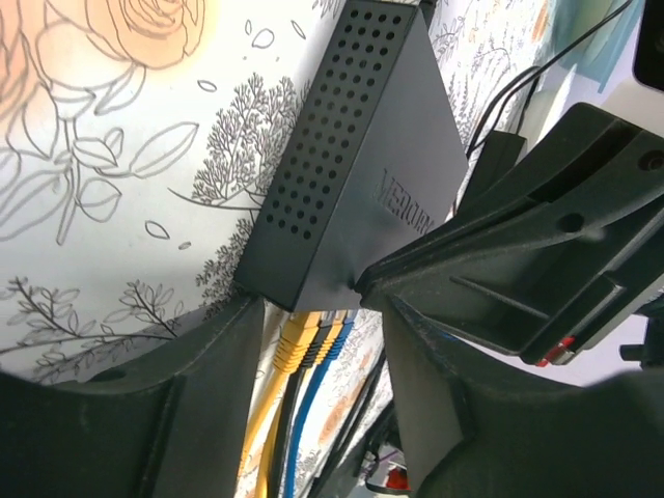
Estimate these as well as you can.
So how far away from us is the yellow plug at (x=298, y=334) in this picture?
Around 0.163 metres.
